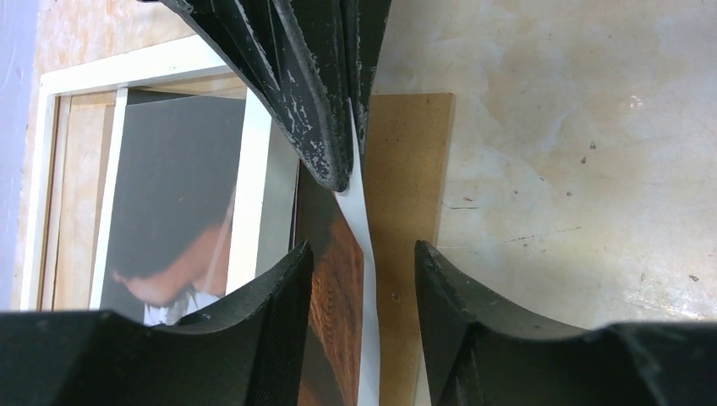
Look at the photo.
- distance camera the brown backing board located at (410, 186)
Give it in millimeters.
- 162 mm
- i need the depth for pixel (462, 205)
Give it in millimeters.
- 150 mm
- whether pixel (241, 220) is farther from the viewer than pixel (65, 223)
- nope
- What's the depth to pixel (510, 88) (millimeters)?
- 141 mm
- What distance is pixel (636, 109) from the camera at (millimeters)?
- 120 mm
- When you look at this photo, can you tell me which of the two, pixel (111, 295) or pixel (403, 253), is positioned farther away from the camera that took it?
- pixel (111, 295)
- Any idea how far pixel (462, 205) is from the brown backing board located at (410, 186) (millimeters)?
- 25 mm
